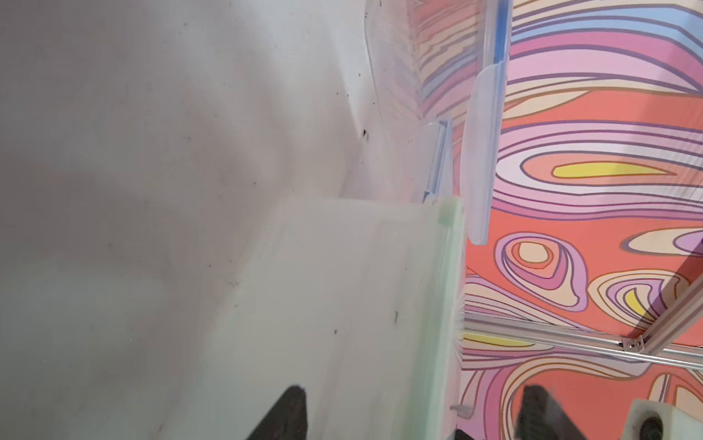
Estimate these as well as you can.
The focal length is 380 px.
1. How far away from the viewer does the point at column 636, row 137 sit? (Unit: metres) Number only.
0.390
2. Which one is closer up, the point at column 183, row 296 or the point at column 24, row 30?
point at column 24, row 30
3. Kindly provide the distance between the point at column 20, row 44 and the point at column 636, row 137. (Unit: metres) Number only.
0.507
4. How far away does the point at column 20, row 44 sit from the point where this was shot? (Unit: metres) Number only.
0.074
